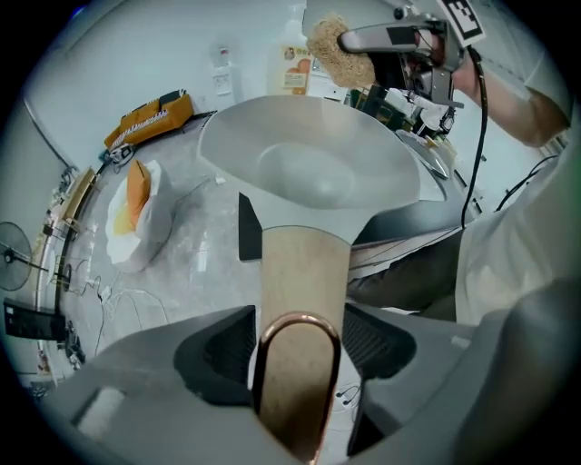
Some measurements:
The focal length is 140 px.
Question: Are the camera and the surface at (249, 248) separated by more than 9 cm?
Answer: Yes.

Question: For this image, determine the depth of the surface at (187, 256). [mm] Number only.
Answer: 847

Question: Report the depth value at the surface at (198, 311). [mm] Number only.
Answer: 716

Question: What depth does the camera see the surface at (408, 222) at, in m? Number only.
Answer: 0.195

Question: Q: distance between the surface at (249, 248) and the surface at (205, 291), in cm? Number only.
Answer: 88.0

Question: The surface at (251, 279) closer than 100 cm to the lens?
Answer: Yes.

